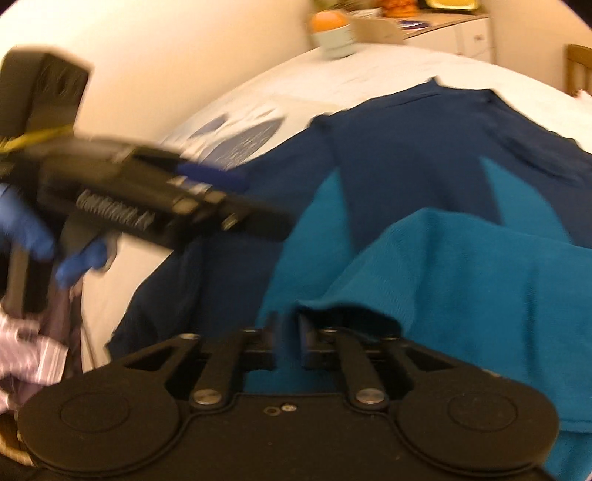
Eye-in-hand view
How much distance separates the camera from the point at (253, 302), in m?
around 0.207 meters
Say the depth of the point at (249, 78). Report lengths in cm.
around 65.6 centimeters
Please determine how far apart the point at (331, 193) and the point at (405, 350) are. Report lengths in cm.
around 18.5 centimeters
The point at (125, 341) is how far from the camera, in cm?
around 23.1 centimeters
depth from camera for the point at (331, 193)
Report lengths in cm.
around 24.4 centimeters
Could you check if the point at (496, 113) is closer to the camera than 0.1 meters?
no
